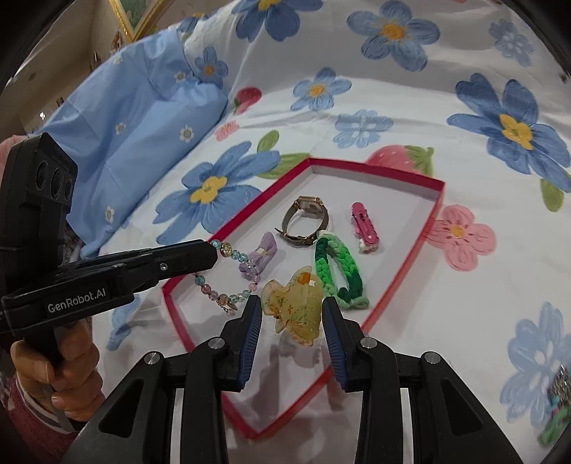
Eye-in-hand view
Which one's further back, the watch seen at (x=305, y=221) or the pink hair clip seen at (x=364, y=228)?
the watch
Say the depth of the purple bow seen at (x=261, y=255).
0.239 m
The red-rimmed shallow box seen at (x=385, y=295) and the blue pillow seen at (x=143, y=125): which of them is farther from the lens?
the blue pillow
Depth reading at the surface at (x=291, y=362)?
0.157 m
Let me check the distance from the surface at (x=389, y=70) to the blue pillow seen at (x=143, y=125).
0.707 m
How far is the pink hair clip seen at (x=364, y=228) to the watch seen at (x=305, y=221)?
0.078 m
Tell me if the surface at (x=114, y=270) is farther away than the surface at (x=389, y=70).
no
